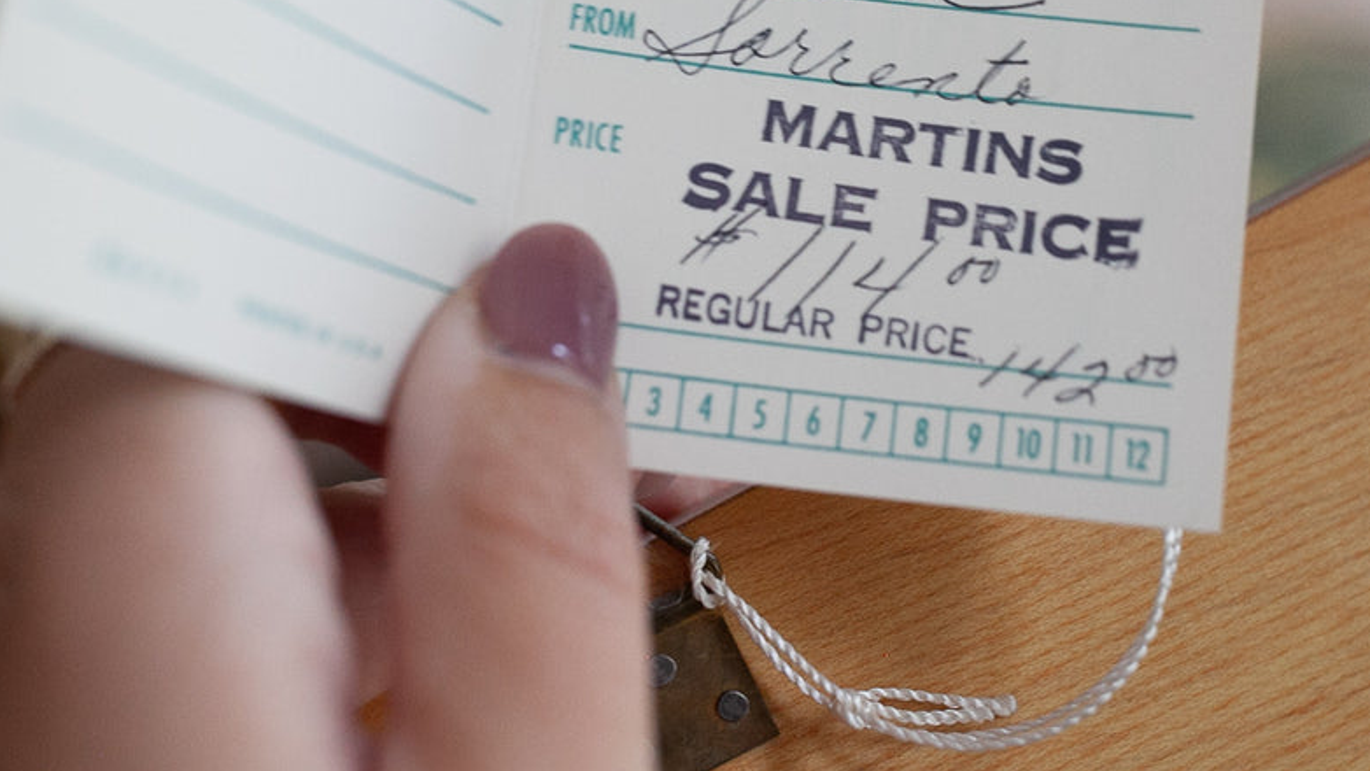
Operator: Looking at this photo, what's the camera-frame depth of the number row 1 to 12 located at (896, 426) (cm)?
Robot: The number row 1 to 12 located at (896, 426) sits about 12.5cm away.
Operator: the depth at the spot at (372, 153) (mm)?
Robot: Roughly 114mm.
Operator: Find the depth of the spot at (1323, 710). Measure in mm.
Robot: Maybe 132mm.
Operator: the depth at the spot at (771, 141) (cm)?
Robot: Its depth is about 12.6cm.
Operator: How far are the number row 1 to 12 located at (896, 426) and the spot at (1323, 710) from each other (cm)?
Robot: About 4.0cm.
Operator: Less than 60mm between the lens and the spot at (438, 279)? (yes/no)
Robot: No.
